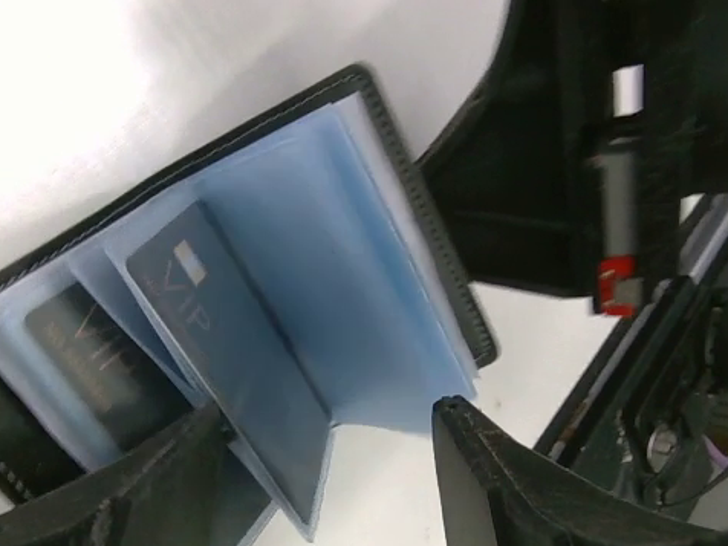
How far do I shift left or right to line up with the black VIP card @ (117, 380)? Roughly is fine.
left by 2 inches
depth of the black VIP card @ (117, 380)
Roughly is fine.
5 inches
